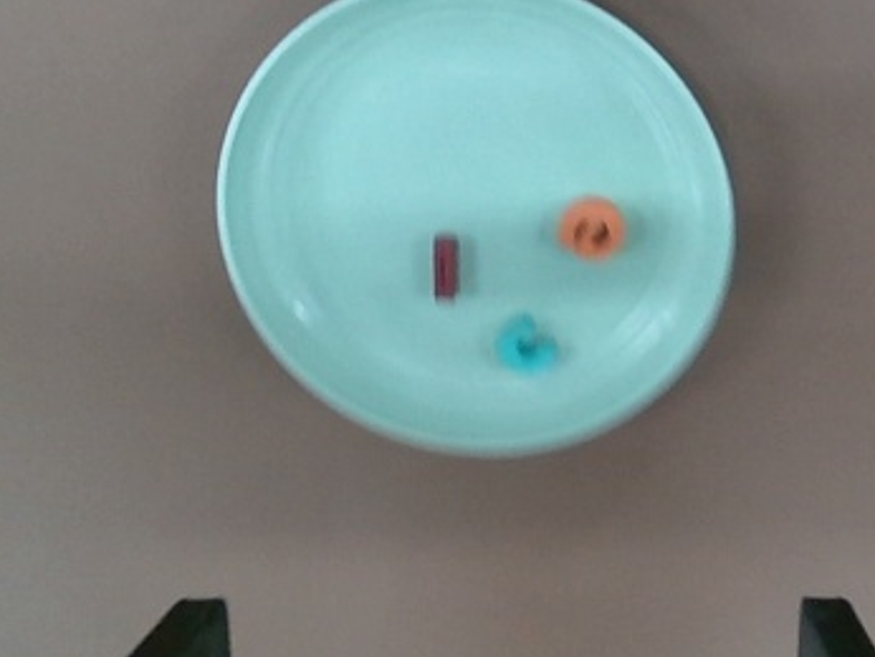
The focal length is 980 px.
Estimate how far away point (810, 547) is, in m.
0.46
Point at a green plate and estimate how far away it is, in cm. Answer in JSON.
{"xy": [446, 102], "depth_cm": 37.7}
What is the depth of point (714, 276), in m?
0.38
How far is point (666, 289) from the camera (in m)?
0.40
